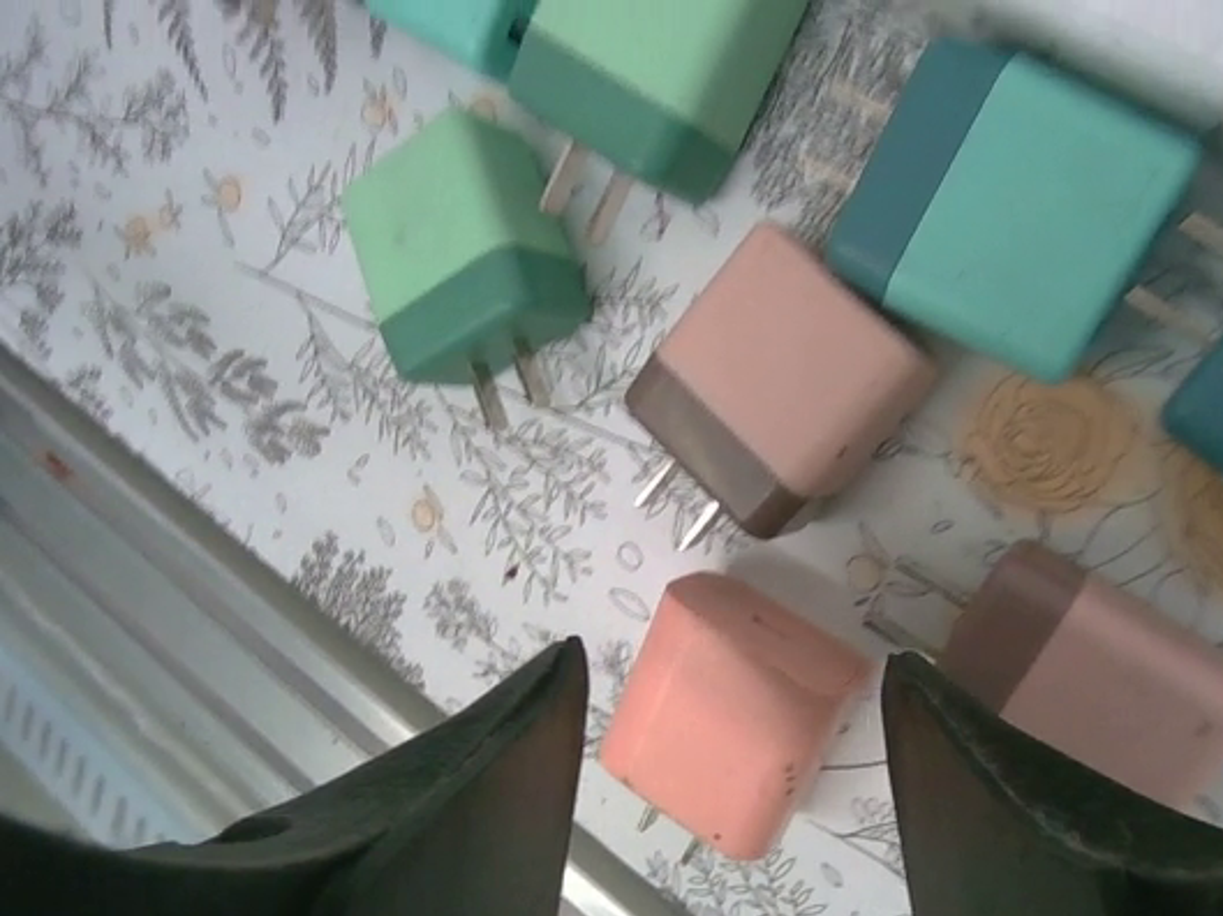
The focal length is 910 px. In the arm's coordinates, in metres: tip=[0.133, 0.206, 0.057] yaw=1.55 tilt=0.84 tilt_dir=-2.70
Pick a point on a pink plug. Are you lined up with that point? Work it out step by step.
Pink plug: pixel (729, 720)
Where the gripper would land if it went straight down: (807, 630)
Offset right in the image ~ -0.012 m
Offset up in the image ~ -0.016 m
Image right, in the arm's axes = (cos(yaw), sin(yaw)) = (cos(1.55), sin(1.55)) = (0.021, 1.000)
Image up, in the arm's axes = (-sin(yaw), cos(yaw)) = (-1.000, 0.021)
Move = offset right * image right + offset up * image up = -0.012 * (0.021, 1.000) + (-0.016) * (-1.000, 0.021) = (0.016, -0.012) m
New position = tip + move = (0.133, 0.206) + (0.016, -0.012) = (0.149, 0.194) m
Distance to move = sqrt(0.016**2 + (-0.012)**2) = 0.02000 m
Lined up (within 0.02 m)? 0.02000 >= 0.02, so no
